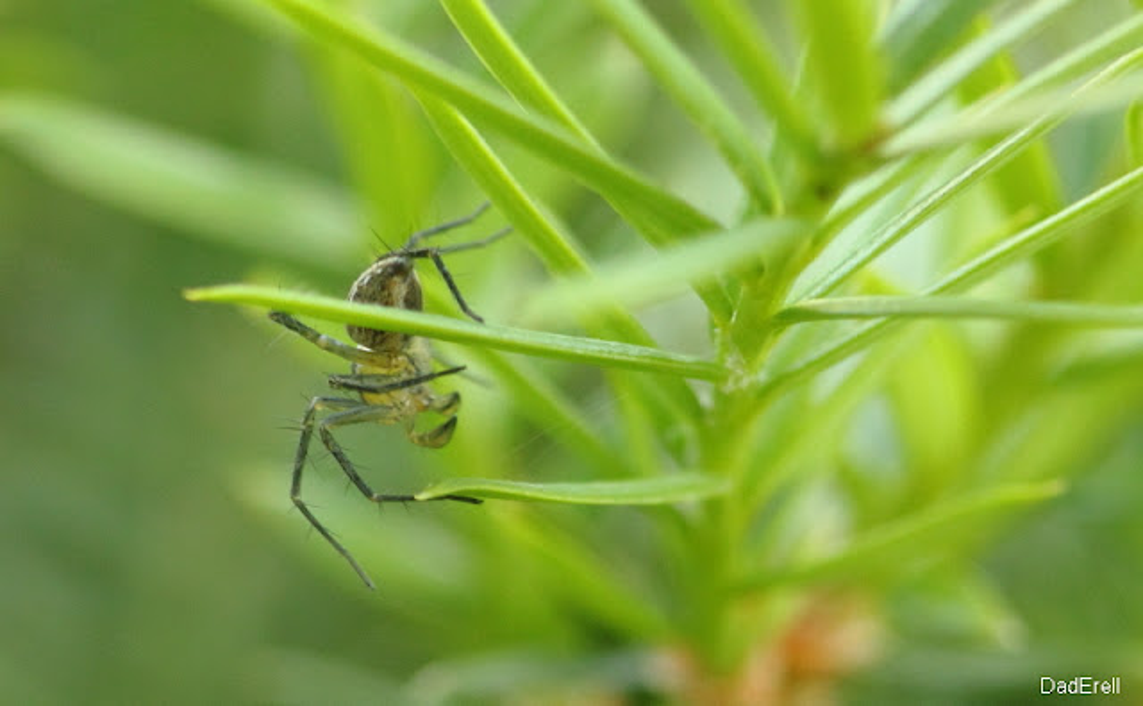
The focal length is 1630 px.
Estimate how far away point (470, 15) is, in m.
0.051
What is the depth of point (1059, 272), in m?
0.071
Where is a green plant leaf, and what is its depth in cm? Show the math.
Position in the image: (463, 333)
Edges: (190, 290), (720, 370)
Span in pixels = sqrt((720 - 190)^2 + (370 - 290)^2) = 536 px
True span ≈ 1.7 cm
Distance from the camera = focal length * true span / span in pixels = 1630 * 1.7 / 536 = 5.2 cm
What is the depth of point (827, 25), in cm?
4.6
